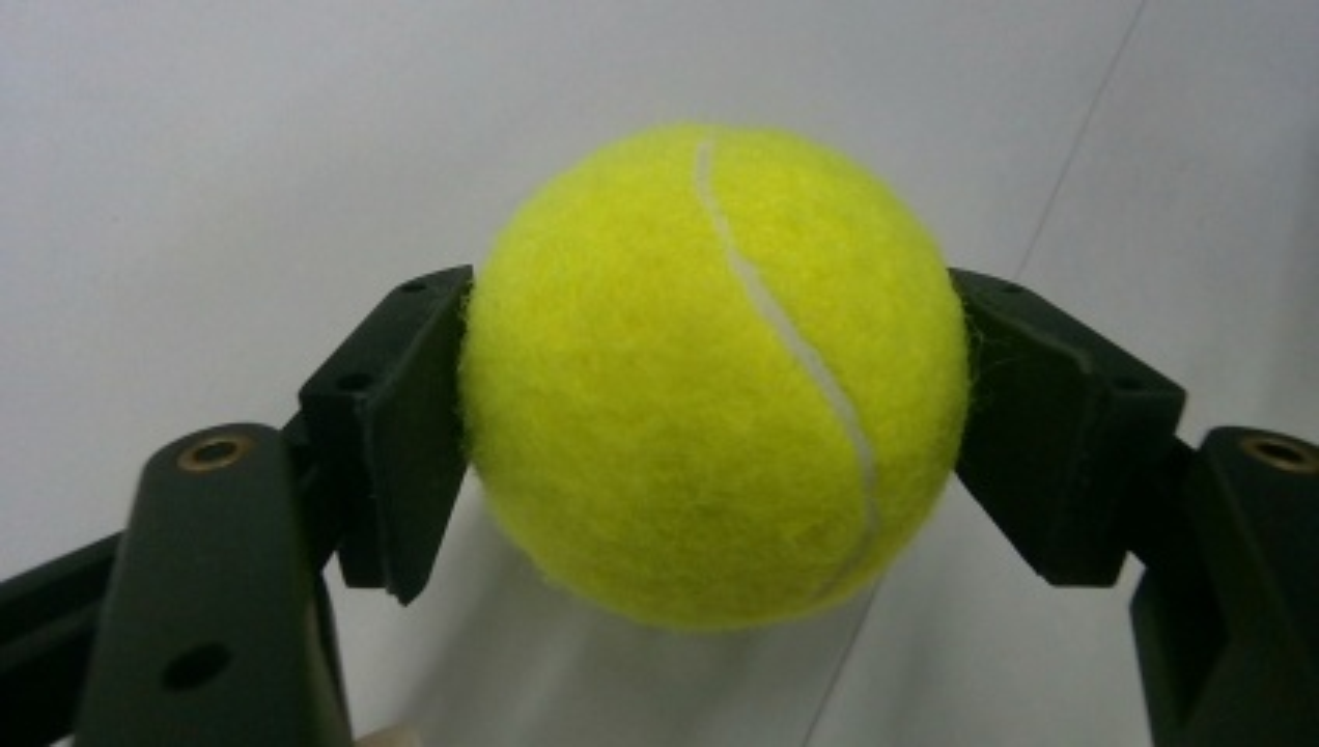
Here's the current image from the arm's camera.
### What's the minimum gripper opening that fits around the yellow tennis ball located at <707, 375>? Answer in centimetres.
about 7 cm

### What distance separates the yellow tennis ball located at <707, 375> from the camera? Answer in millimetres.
about 75 mm

